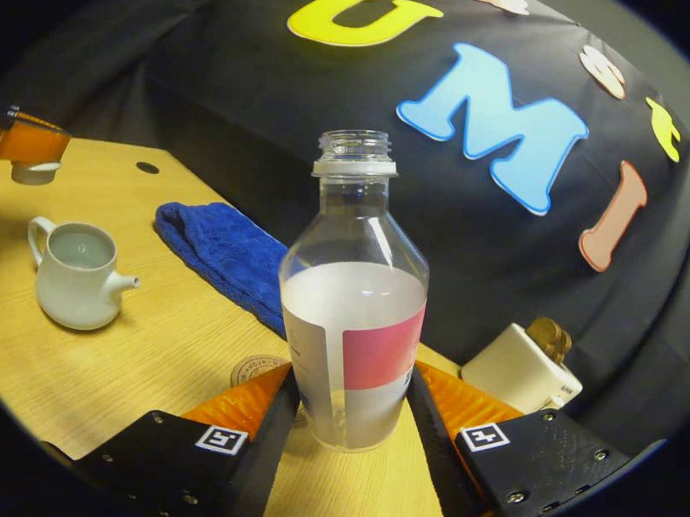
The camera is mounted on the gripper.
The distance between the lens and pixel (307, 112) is 424 millimeters.
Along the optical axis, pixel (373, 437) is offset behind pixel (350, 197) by 33 millimeters.
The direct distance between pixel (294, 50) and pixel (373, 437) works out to 664 millimeters.
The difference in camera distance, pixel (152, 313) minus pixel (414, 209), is -213 millimeters.
